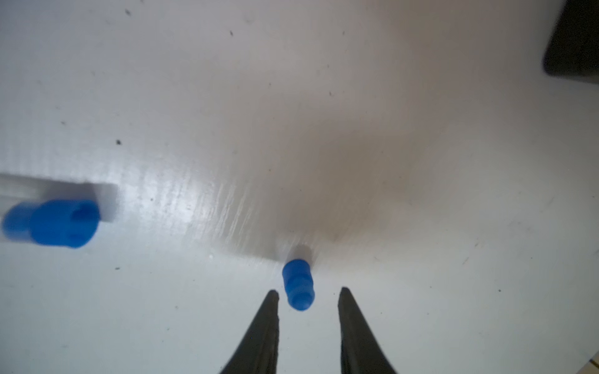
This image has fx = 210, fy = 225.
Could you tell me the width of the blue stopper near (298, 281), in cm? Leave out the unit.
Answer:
1.5
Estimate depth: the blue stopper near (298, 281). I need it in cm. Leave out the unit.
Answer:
10.8
